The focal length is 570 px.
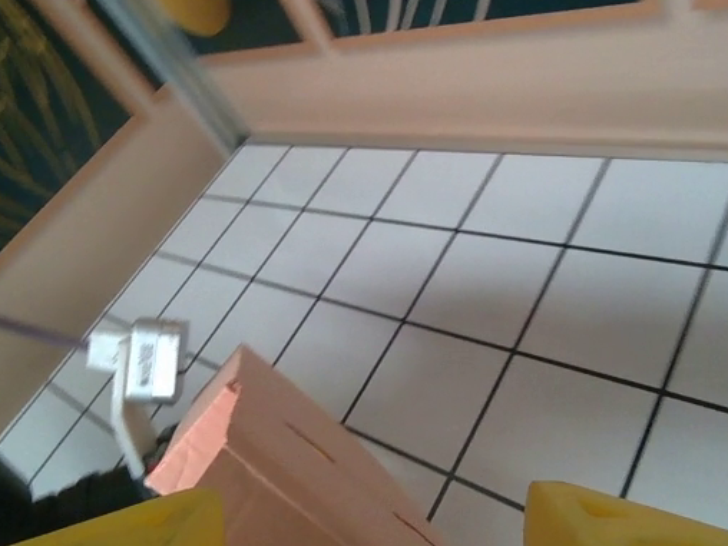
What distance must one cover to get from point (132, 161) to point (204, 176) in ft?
0.368

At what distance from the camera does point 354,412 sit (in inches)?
17.04

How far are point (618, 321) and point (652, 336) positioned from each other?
0.080 feet

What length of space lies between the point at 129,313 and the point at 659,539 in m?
0.674

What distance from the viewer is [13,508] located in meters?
0.244

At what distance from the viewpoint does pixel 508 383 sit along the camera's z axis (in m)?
0.392

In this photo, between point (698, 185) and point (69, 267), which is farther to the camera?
point (69, 267)

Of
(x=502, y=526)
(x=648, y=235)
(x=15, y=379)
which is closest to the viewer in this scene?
(x=502, y=526)

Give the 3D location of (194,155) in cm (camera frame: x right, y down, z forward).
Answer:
(-24.7, -17.0, 82.9)

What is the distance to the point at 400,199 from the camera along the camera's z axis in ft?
1.874

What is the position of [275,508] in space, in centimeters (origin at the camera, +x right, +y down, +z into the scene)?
(-1.9, 5.0, 11.7)

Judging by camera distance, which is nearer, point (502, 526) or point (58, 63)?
point (502, 526)

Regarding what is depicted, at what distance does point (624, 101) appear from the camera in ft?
1.557

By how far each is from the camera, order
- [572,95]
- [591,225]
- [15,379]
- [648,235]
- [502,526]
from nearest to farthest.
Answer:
[502,526], [648,235], [591,225], [572,95], [15,379]

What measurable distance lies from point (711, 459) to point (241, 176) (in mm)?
608

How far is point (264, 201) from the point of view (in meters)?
0.683

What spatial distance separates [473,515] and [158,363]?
0.695ft

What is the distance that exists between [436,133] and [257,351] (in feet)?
0.988

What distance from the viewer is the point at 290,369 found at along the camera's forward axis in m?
0.491

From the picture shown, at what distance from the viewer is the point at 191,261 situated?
673mm

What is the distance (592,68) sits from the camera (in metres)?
0.468

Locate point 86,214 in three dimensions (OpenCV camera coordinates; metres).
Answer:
(-0.358, -0.075, 0.728)
